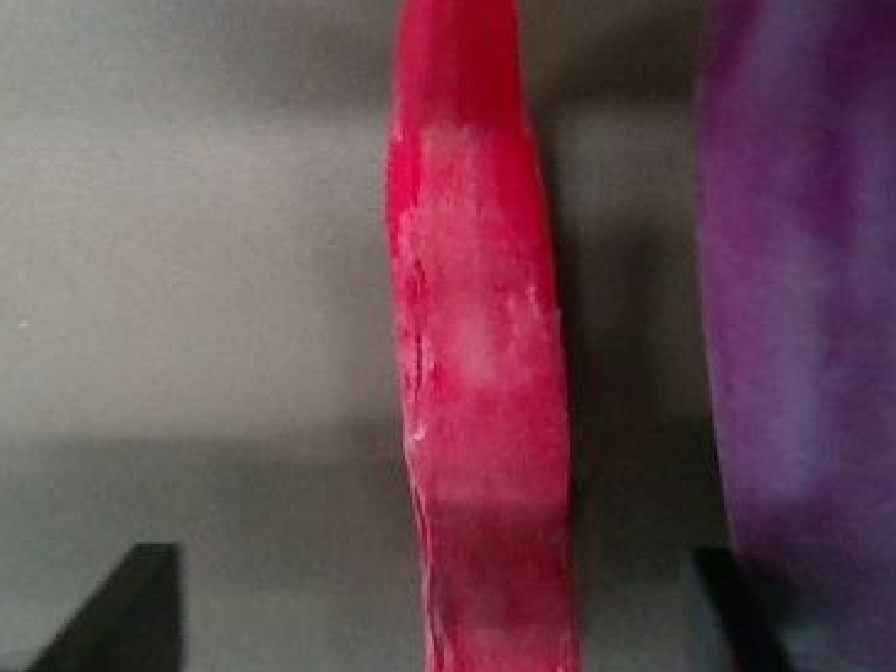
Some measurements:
<question>Once the image is turned upside down by a half-turn rotation, is the red chili pepper at 482,376 on the left or right of the purple eggplant at 870,77?</question>
<answer>right</answer>
<question>If a scanner read this picture from top to bottom, which of the purple eggplant at 870,77 or the red chili pepper at 482,376 would get scanned last?</question>
<answer>the red chili pepper</answer>
<question>Which side of the purple eggplant at 870,77, left or right, should a spoon go if it must sit between the purple eggplant at 870,77 and the red chili pepper at 482,376 in the picture?</question>
<answer>left</answer>
